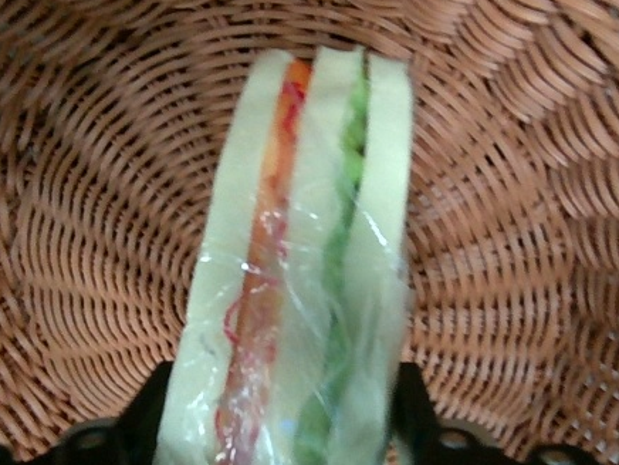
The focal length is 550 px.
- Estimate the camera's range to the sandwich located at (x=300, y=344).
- Approximately 0.132 meters.
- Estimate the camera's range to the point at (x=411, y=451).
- Approximately 0.126 meters.
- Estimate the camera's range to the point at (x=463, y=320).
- Approximately 0.200 meters.
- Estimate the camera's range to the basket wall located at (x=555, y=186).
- Approximately 0.179 meters.
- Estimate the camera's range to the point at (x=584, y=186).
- Approximately 0.167 meters.
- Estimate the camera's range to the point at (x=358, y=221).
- Approximately 0.138 meters.
